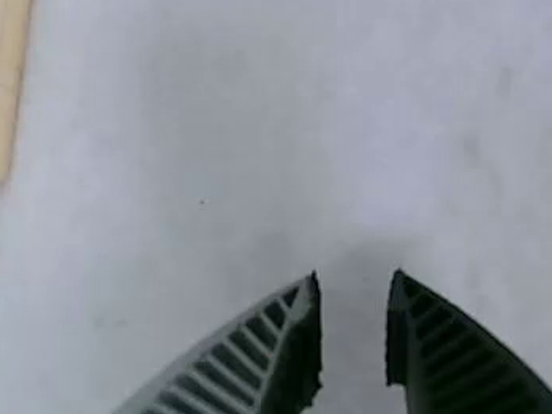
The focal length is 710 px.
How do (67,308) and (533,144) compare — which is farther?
(67,308)

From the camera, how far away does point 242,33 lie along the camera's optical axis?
158 millimetres

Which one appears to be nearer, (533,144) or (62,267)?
(533,144)

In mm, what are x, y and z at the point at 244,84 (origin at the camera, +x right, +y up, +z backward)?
(-7, 27, -158)

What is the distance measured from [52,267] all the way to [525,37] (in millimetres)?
129

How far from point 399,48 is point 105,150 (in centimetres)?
8.0

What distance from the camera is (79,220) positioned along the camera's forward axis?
0.186 m

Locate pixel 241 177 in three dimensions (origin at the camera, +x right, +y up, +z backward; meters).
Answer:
(-0.008, 0.006, -0.159)

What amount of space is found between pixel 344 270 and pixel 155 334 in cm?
5.3

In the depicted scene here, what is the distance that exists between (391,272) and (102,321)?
0.256 ft

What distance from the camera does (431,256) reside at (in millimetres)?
136

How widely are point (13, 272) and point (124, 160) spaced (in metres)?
0.046

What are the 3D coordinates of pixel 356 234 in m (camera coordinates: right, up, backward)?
(0.016, -0.006, -0.144)

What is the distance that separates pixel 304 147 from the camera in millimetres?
151

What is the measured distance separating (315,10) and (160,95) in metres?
0.044

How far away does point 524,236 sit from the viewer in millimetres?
126

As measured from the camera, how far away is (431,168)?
136 millimetres

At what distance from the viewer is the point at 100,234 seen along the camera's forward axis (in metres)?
0.183

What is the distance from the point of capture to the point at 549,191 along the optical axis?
124 mm

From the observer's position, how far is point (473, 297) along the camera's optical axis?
132 mm
